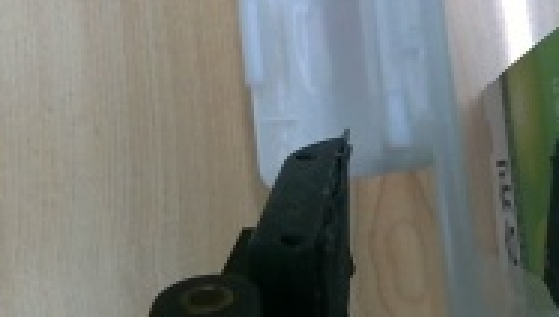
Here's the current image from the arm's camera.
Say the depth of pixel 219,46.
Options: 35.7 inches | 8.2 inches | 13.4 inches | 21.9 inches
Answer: 8.2 inches
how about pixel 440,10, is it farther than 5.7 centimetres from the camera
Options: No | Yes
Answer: Yes
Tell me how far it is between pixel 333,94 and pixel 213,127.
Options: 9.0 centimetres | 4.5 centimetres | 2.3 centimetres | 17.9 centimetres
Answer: 9.0 centimetres
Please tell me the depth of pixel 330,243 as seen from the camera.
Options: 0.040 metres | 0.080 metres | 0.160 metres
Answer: 0.080 metres
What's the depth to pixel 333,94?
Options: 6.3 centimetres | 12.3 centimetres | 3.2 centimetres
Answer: 12.3 centimetres
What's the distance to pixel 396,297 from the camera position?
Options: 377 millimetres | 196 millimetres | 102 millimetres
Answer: 196 millimetres
